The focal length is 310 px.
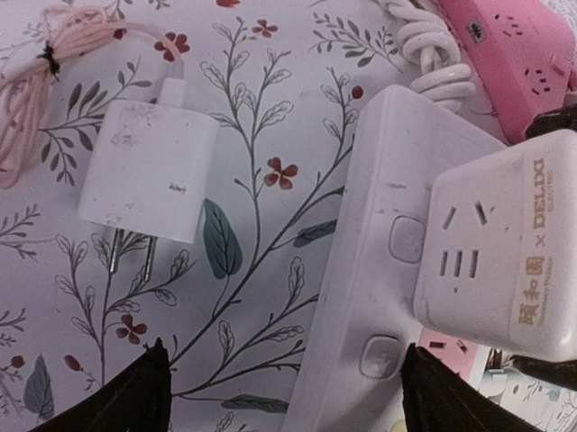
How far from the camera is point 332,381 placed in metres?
0.09

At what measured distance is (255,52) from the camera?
0.426ft

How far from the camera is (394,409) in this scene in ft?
0.30

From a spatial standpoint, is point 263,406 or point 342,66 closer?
point 263,406

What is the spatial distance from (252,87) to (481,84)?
5.98 inches

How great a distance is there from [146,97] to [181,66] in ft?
0.07

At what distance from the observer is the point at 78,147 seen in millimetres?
107

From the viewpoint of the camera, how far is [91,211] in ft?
0.27

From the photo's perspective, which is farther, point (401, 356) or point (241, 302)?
point (241, 302)

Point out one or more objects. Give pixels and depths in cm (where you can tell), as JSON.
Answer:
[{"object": "white cube plug", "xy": [505, 243]}, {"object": "loose white charger", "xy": [148, 171], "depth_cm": 8.7}, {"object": "pink strip", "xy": [515, 45], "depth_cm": 13.4}, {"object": "white power strip", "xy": [375, 298], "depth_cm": 9.4}]

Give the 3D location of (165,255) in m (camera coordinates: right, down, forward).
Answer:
(-0.046, 0.017, 0.110)

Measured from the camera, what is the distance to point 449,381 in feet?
0.22

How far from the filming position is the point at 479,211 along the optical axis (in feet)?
0.25

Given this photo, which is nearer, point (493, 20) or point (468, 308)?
point (468, 308)

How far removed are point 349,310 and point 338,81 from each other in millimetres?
104

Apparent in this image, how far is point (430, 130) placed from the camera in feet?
0.35

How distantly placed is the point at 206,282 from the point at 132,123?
63 mm

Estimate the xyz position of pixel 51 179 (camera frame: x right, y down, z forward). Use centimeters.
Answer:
(-9.8, -1.4, 10.3)
